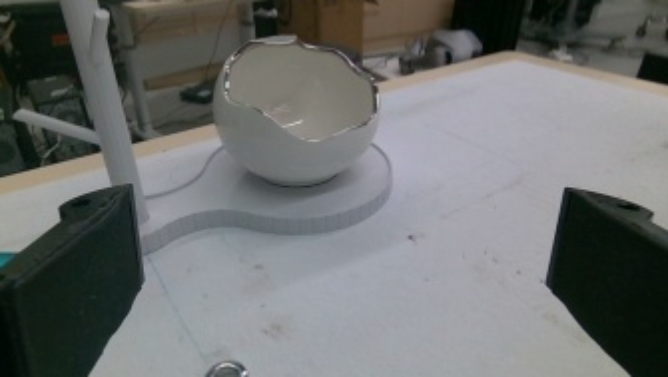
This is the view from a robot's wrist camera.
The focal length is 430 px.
The spot at pixel (665, 162) has a depth from the camera of 44 centimetres.
The spot at pixel (50, 158) has a depth from the camera of 140 centimetres.
The spot at pixel (232, 278) has a depth from the camera of 28 centimetres.
The spot at pixel (116, 368) has a depth from the camera of 22 centimetres.
The spot at pixel (144, 318) has a depth from the camera of 25 centimetres.
